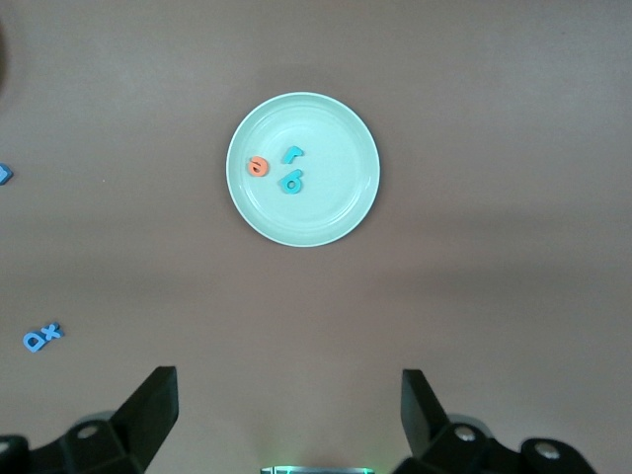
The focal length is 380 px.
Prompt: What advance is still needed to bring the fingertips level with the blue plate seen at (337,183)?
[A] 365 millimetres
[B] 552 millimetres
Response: [A]

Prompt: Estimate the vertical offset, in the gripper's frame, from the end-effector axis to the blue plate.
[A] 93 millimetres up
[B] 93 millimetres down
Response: [A]

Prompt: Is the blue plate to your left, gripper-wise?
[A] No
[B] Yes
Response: [A]

